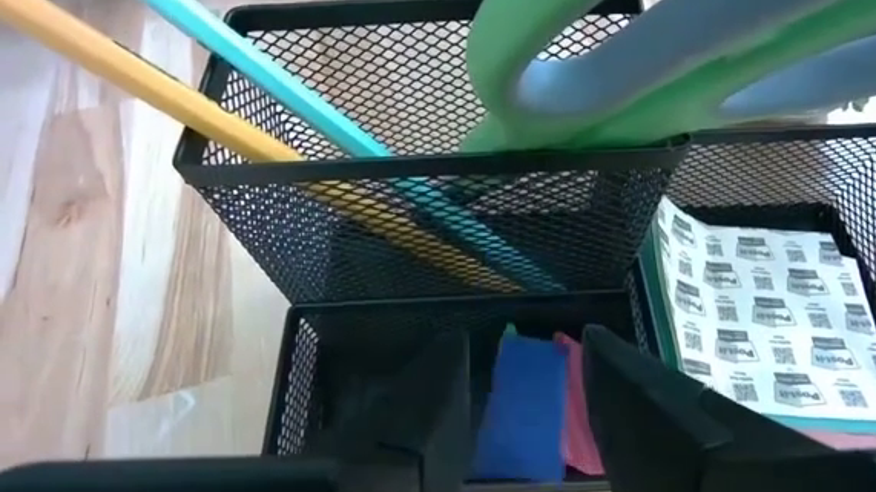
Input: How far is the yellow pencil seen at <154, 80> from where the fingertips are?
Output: My estimate: 4 inches.
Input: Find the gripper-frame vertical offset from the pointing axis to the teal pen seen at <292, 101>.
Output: It's 2 inches up in the gripper's frame.
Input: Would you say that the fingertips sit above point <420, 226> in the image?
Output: No.
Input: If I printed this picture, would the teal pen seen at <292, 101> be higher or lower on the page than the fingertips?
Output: In the picture, the teal pen seen at <292, 101> appears higher than the fingertips.
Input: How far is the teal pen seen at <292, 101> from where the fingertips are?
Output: My estimate: 3 inches.
